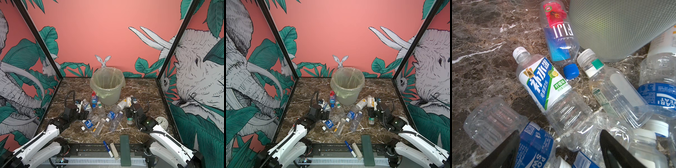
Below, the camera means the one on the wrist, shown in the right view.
Projected onto the approach axis, the distance from the fingertips to the blue label at pixel column 535, row 143 comes to 0.017m.
The lateral and vertical move bringing the gripper in line with the blue label at pixel column 535, row 143 is 0.031m left and 0.039m down.
